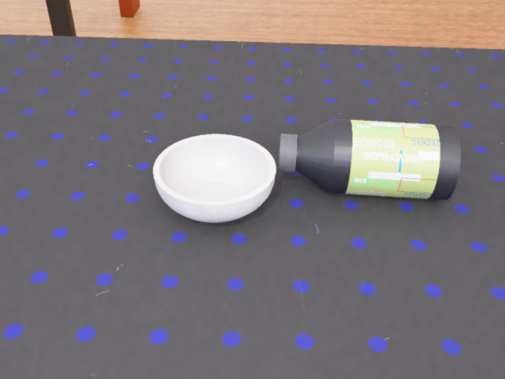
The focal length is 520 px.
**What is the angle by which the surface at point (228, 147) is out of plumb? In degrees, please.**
10

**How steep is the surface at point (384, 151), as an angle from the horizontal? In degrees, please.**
45

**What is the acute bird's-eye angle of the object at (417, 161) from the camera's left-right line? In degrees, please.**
5

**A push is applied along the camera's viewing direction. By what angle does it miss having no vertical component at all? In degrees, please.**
38

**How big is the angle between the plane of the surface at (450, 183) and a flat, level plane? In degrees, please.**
88

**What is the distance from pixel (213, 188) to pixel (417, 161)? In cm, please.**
15.9

